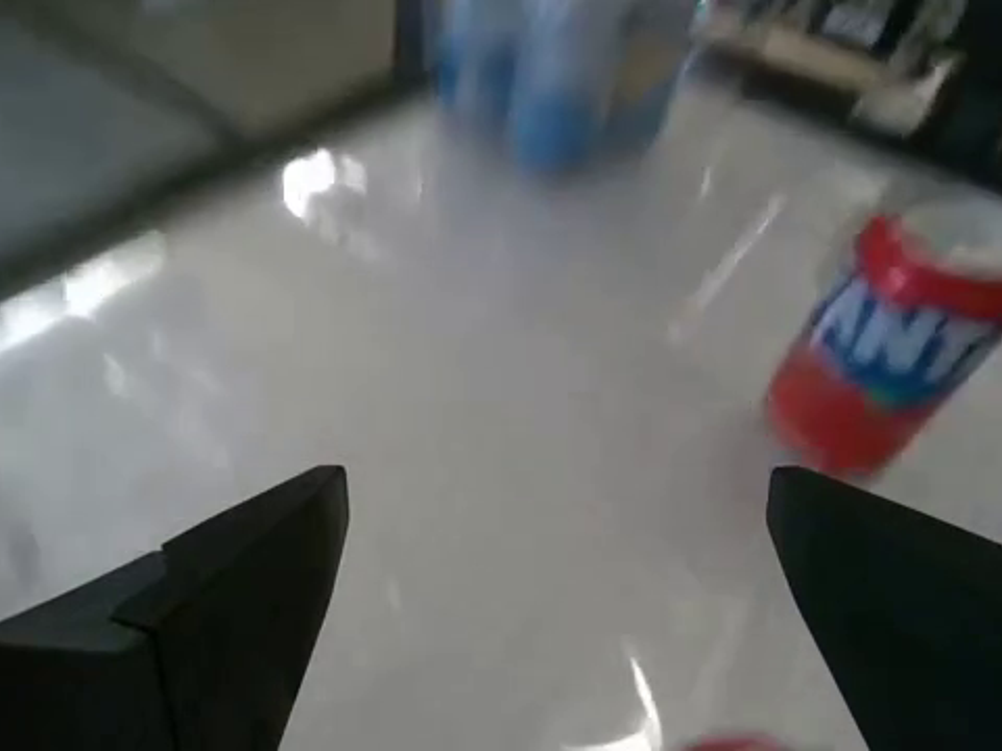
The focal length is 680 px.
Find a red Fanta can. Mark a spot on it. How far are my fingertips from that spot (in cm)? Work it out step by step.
Where the fingertips would meet: at (568, 499), depth ≈ 11.0 cm
Red Fanta can: at (929, 295), depth ≈ 23.8 cm
Ahead = object depth − fingertip depth = 23.8 − 11.0 = 12.8 cm
Right of the fingertips ≈ 14.0 cm
Down from the fingertips ≈ -5.0 cm
Straight-line distance = √(ahead² + right² + down²) = √(12.8² + 14.0² + (-5.0)²) = 19.6 cm
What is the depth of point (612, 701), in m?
0.236
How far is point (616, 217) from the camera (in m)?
0.443
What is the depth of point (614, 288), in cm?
39.3
